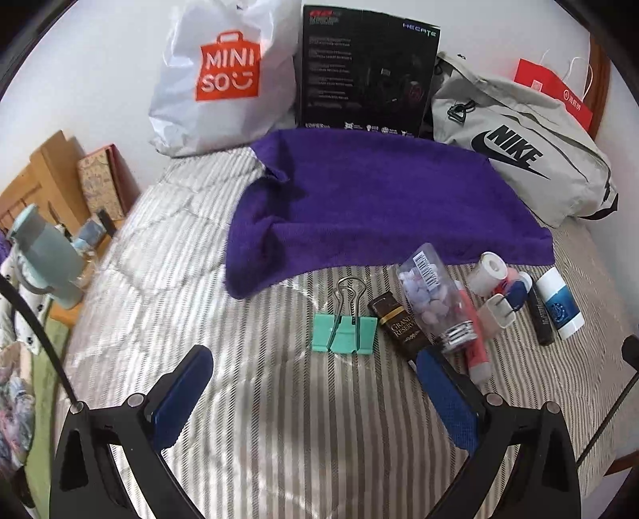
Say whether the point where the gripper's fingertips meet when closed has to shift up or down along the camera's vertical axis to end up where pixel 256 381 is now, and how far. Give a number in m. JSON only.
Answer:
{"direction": "down", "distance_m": 0.034}

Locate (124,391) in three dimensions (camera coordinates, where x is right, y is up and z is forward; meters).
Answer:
(-0.147, -0.089, 0.130)

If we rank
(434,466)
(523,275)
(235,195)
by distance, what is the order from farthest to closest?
1. (235,195)
2. (523,275)
3. (434,466)

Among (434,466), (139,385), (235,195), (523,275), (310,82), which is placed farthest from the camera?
(310,82)

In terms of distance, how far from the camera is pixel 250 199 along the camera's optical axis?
0.185 meters

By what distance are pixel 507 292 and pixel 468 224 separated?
107 mm

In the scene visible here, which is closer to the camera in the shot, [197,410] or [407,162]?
[197,410]

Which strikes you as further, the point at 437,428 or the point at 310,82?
the point at 310,82

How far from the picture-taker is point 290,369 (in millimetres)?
154

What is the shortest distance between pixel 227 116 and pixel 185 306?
262mm

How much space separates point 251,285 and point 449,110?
409 mm

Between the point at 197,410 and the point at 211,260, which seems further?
the point at 211,260

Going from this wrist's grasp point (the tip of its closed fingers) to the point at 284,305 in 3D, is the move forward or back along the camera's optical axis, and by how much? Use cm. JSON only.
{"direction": "forward", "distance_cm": 5.2}

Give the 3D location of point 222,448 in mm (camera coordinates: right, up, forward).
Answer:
(-59, -108, 119)

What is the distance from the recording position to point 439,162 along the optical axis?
1.016 feet

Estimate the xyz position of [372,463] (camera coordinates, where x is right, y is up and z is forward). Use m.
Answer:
(0.035, -0.115, 0.116)

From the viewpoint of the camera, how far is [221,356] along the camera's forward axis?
0.157m

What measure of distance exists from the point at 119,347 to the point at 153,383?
5.2 cm

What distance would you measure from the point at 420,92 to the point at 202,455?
0.511 m

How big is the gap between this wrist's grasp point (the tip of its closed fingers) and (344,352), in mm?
38

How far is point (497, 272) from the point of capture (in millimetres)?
169

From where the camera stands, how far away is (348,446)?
4.87 inches

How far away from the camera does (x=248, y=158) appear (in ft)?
1.034

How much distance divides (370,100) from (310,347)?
373 millimetres

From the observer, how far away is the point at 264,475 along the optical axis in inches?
4.34

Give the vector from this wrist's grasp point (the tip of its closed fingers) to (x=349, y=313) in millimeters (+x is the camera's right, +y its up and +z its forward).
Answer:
(25, 8, 49)

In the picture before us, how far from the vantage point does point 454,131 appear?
1.043ft
